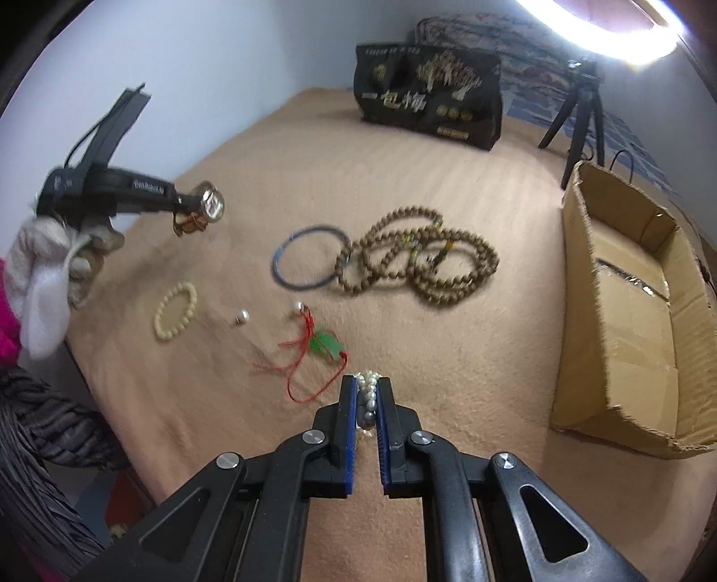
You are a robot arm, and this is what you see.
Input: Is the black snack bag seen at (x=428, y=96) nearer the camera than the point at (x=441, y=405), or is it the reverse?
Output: It's the point at (x=441, y=405).
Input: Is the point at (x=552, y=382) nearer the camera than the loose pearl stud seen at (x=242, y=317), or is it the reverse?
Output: It's the point at (x=552, y=382).
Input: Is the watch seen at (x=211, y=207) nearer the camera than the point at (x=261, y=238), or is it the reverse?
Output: It's the watch seen at (x=211, y=207).
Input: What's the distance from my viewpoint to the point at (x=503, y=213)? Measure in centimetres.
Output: Roughly 23.6 centimetres from the viewpoint.
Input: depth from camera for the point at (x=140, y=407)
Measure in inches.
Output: 6.9 inches or so.
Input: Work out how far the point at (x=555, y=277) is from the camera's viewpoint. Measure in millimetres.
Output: Somewhere near 190 millimetres.
